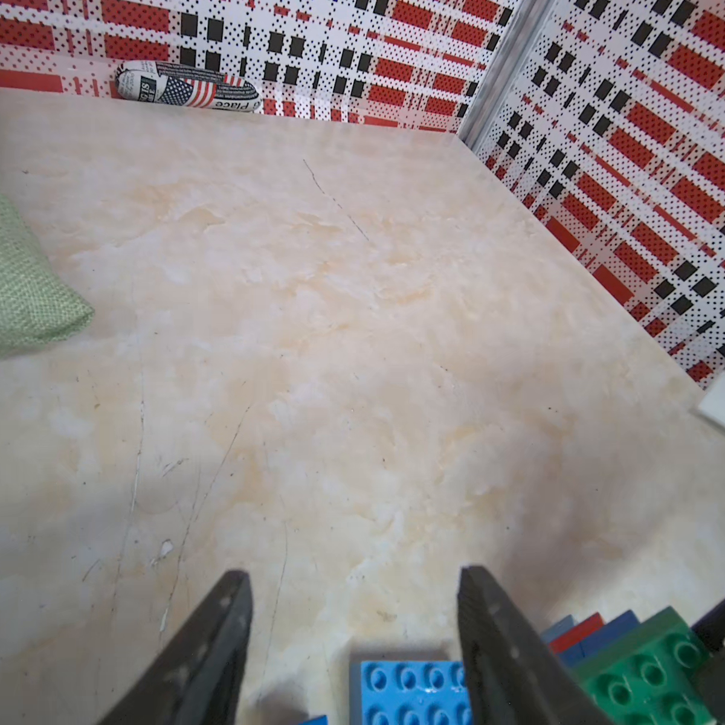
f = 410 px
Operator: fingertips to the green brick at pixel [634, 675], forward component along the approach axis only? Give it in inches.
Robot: approx. 1.4 inches
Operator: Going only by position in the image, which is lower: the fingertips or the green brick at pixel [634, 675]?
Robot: the green brick at pixel [634, 675]
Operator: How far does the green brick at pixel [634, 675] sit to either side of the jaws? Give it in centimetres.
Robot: right: 12.2 centimetres
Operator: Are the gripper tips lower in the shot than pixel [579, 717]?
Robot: no
